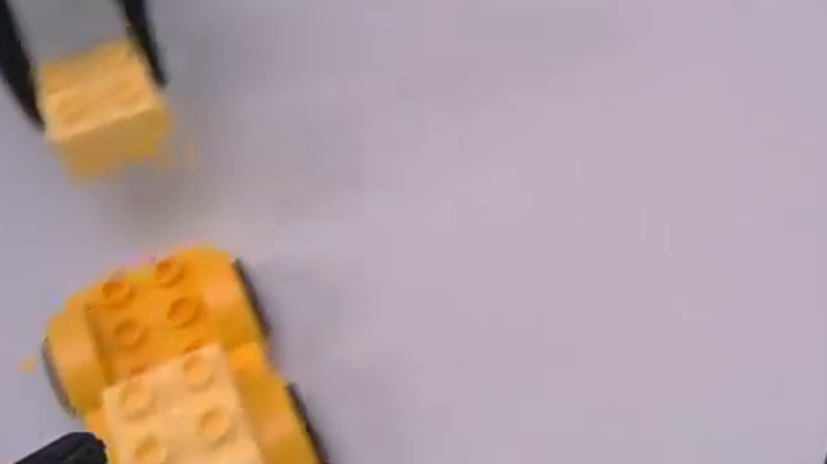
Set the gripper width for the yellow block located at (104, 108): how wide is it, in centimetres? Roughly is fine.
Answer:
I'd put it at 3 centimetres.
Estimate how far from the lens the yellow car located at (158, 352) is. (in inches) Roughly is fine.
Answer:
I'd estimate 8 inches.
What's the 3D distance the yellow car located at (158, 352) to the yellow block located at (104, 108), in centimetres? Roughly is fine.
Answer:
Straight line: 7 centimetres.
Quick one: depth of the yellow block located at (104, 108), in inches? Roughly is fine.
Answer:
I'd say 8 inches.
